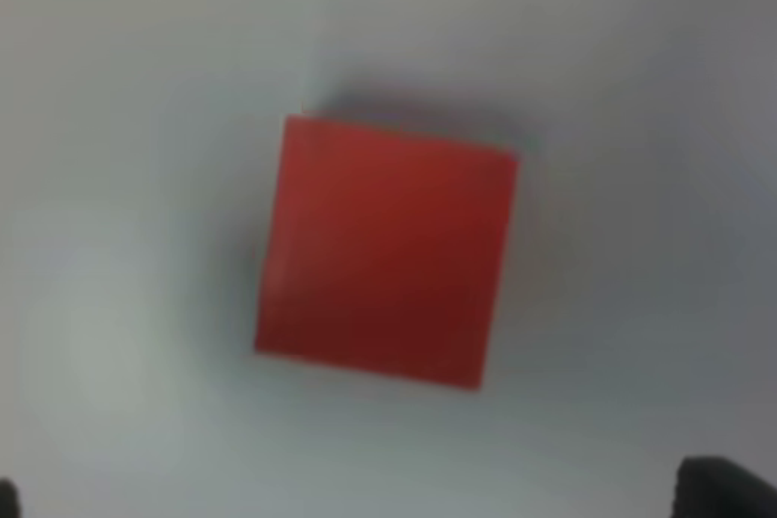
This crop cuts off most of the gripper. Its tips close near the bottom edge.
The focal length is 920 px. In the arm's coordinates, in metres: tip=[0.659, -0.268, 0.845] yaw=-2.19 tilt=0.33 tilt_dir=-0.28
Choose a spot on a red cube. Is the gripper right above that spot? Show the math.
Red cube: pixel (386, 252)
Where the gripper would land: (345, 392)
Error right in the image: about 0.008 m
Error up in the image: about 0.032 m
Image right, in the arm's axes = (cos(yaw), sin(yaw)) = (cos(-2.19), sin(-2.19)) = (-0.580, -0.814)
Image up, in the arm's axes = (-sin(yaw), cos(yaw)) = (0.814, -0.580)
Move = error right * image right + error up * image up = 0.008 * (-0.580, -0.814) + 0.032 * (0.814, -0.580) = (0.021, -0.025) m
Target = tip + move = (0.659, -0.268) + (0.021, -0.025) = (0.680, -0.293) m
Distance to move = sqrt(0.021^2 + (-0.025)^2) = 0.033 m
Lined up (within 0.02 m)? 0.033 >= 0.02, so no
